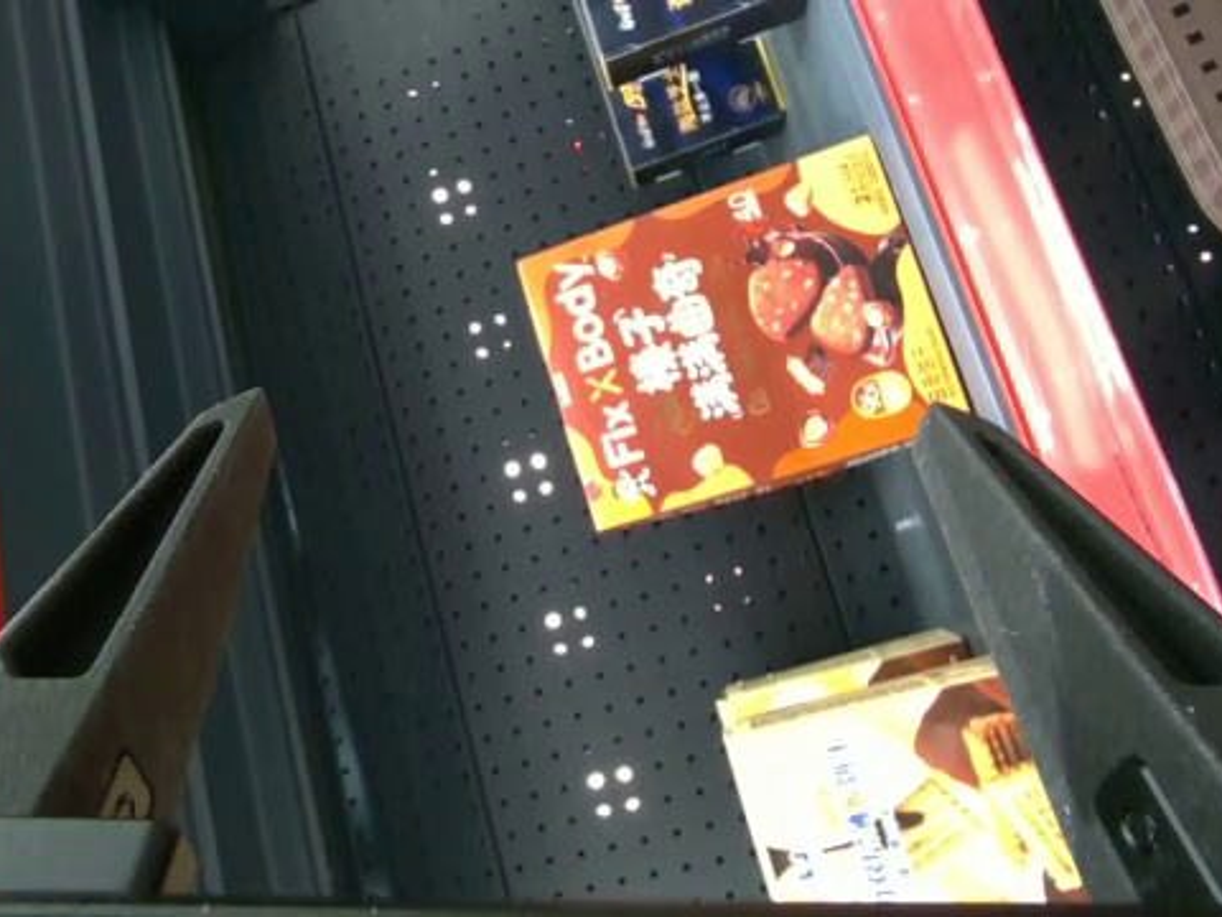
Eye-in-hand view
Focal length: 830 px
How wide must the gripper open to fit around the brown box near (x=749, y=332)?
~17.0 cm
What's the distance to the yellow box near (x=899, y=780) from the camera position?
~35.3 cm
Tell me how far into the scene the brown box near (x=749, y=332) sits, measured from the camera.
~37.2 cm
